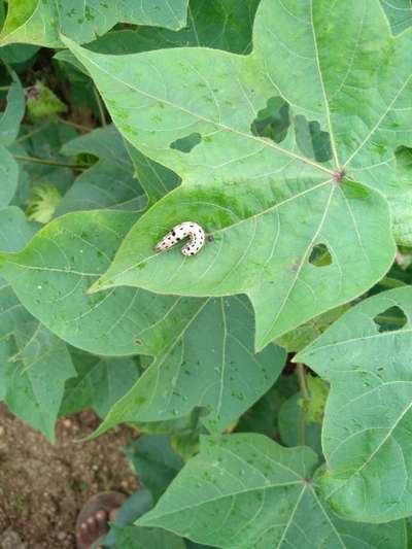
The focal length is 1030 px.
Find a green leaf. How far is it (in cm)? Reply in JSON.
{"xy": [259, 500], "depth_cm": 45.9}
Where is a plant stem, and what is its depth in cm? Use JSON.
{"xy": [304, 403], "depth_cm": 49.7}
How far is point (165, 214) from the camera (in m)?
0.372
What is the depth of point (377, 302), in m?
0.398
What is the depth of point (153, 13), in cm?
41.6
